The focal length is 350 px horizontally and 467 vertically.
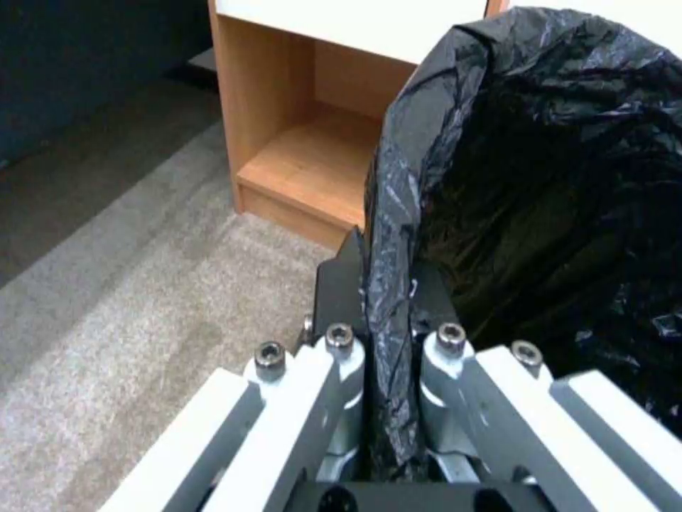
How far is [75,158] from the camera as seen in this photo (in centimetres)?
76.5

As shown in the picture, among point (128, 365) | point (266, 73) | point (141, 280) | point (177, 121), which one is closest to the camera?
point (128, 365)

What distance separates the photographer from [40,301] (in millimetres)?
529

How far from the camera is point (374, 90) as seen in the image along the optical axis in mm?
772

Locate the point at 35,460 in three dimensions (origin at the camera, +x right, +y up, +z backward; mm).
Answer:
(-350, -178, -394)

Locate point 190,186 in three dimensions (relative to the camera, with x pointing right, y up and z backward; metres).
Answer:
(-0.310, 0.106, -0.720)

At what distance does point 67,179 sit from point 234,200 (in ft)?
1.229

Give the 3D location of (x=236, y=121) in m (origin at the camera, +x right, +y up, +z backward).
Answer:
(-0.178, 0.173, -0.596)

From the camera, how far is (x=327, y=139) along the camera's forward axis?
2.371 feet

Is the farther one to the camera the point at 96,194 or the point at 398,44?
the point at 96,194

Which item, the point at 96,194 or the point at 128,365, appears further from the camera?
the point at 96,194

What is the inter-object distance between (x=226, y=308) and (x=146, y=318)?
11.8 centimetres

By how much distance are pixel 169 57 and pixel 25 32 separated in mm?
201

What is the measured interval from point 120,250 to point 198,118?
1.301 feet

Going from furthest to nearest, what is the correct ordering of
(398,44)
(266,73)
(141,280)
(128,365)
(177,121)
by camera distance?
1. (177,121)
2. (266,73)
3. (141,280)
4. (128,365)
5. (398,44)

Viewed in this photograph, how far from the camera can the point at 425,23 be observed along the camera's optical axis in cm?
38.0

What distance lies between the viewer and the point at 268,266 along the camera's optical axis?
1.948ft

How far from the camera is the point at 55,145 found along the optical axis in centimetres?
79.2

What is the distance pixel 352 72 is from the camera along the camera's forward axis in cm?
77.2

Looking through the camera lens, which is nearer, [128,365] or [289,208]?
[128,365]

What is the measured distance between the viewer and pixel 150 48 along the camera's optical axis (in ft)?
1.823

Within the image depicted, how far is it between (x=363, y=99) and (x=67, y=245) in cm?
62.1

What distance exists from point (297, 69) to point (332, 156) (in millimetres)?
167
